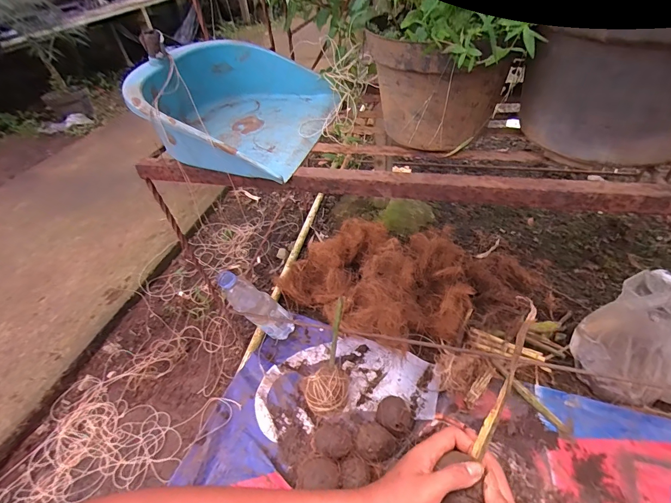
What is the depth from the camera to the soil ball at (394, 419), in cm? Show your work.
Opposite edges: (379, 402), (412, 427)
Real size across the line of sight ≈ 7.5 cm
Size in the image = sqrt((412 - 379)^2 + (427 - 402)^2) = 41 px
Focal length ≈ 350 px
Distance from the camera = focal length * real size / size in the image = 350 * 7.5 / 41 = 64.0 cm
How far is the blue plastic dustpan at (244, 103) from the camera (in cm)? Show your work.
Opposite edges: (122, 97), (340, 97)
Real size across the line of sight ≈ 29.4 cm
Size in the image = 340 - 122 = 218 px
Distance from the camera = focal length * real size / size in the image = 350 * 29.4 / 218 = 47.2 cm
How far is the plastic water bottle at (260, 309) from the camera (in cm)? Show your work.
Opposite edges: (217, 276), (292, 332)
Real size across the line of sight ≈ 19.6 cm
Size in the image = sqrt((292 - 217)^2 + (332 - 276)^2) = 94 px
Distance from the camera = focal length * real size / size in the image = 350 * 19.6 / 94 = 73.0 cm
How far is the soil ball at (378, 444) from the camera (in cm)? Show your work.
Opposite edges: (354, 441), (396, 442)
Real size across the line of sight ≈ 7.4 cm
Size in the image = sqrt((396 - 354)^2 + (442 - 441)^2) = 42 px
Distance from the camera = focal length * real size / size in the image = 350 * 7.4 / 42 = 61.7 cm
